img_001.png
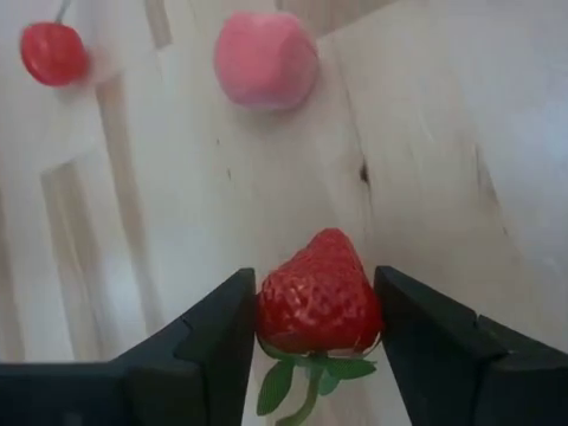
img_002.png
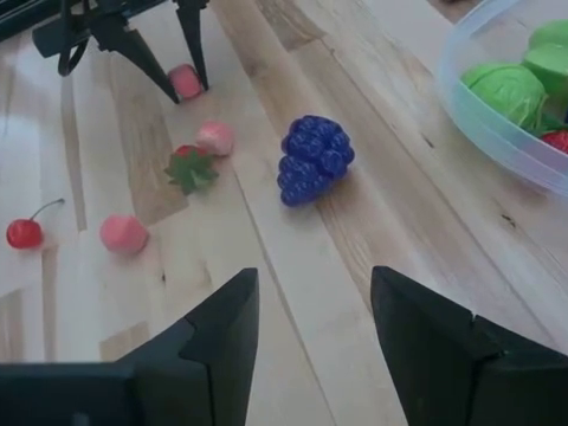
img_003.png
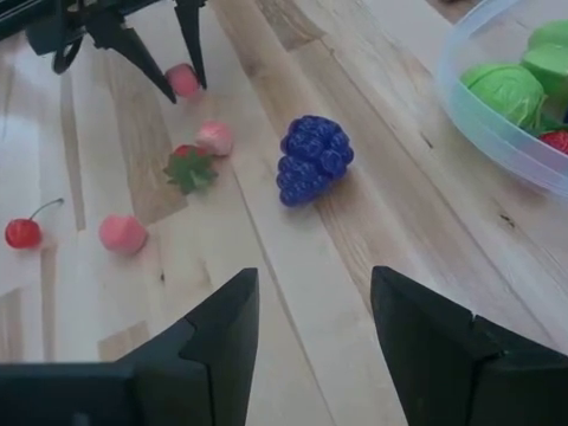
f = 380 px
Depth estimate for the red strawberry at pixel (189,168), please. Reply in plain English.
In camera coordinates, the red strawberry at pixel (189,168) has a depth of 0.289 meters.
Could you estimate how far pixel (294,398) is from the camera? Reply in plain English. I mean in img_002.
Pixel (294,398) lies at roughly 0.219 meters from the camera.
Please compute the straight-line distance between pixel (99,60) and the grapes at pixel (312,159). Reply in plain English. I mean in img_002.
A string stretched from pixel (99,60) to the grapes at pixel (312,159) would measure 0.329 meters.
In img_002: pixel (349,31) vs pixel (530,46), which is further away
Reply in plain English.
Out of pixel (349,31) and pixel (530,46), the one further from the camera is pixel (349,31).
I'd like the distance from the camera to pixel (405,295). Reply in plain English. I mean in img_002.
Along the camera's viewing axis, pixel (405,295) is 0.084 meters out.
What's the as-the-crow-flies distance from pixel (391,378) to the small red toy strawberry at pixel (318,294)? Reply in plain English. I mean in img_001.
Measured point to point, pixel (391,378) and the small red toy strawberry at pixel (318,294) are 0.050 meters apart.
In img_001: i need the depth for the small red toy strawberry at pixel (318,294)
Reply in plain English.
The distance from the camera to the small red toy strawberry at pixel (318,294) comes out to 0.089 meters.
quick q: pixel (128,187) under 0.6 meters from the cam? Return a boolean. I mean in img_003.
true
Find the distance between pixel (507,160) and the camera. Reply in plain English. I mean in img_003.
Pixel (507,160) is at a depth of 0.212 meters.
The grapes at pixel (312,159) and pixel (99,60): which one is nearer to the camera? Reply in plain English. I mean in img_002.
The nearer to the camera, of the grapes at pixel (312,159) and pixel (99,60), is the grapes at pixel (312,159).
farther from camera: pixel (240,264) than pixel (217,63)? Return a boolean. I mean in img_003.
false
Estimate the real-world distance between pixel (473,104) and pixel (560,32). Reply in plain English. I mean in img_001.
Measured in 3D, the distance from pixel (473,104) to pixel (560,32) is 0.027 meters.
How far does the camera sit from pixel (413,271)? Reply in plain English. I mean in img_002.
The depth of pixel (413,271) is 0.237 meters.
